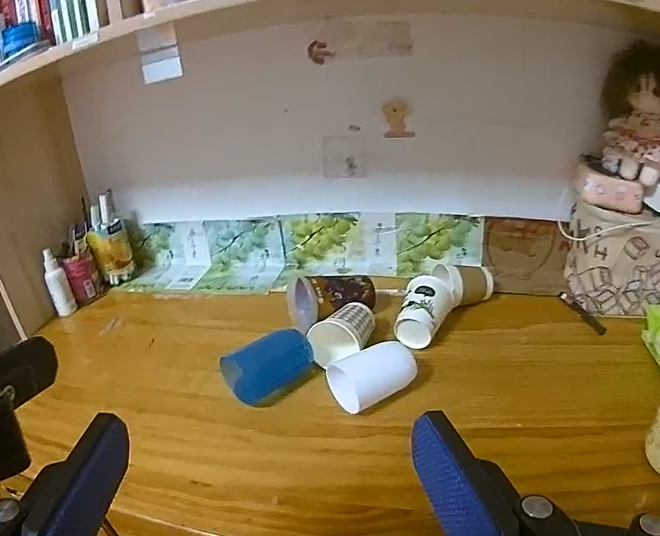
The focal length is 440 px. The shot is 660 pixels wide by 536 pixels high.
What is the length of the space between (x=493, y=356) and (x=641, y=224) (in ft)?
0.954

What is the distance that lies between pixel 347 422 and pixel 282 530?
149 millimetres

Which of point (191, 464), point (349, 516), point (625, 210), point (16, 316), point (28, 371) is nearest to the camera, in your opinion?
point (28, 371)

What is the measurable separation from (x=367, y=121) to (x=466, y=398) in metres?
0.439

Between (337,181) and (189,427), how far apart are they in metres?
0.456

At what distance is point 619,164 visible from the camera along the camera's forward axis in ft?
1.804

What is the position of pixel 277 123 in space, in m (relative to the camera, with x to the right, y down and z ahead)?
(-0.083, -0.240, 0.705)

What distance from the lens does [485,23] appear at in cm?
56.9

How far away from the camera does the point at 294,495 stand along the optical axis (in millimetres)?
380

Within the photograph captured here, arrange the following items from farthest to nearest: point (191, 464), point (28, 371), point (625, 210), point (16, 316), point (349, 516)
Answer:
point (16, 316)
point (625, 210)
point (191, 464)
point (349, 516)
point (28, 371)

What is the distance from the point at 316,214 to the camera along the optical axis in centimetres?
76.7

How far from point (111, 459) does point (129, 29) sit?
1.464 ft

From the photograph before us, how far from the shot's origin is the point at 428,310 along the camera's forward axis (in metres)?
0.560

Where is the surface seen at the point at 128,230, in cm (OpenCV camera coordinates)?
(-41.5, -8.3, 84.9)

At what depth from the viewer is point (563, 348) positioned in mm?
540

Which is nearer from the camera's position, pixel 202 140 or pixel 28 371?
pixel 28 371

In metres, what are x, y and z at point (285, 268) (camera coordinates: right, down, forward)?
(-0.081, 0.001, 0.811)

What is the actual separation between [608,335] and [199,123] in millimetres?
743

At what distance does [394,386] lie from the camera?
47.3 centimetres

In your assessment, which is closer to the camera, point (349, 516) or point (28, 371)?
point (28, 371)

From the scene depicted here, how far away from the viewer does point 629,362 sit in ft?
1.620

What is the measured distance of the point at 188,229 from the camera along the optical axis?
32.51 inches

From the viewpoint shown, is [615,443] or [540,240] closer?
[615,443]
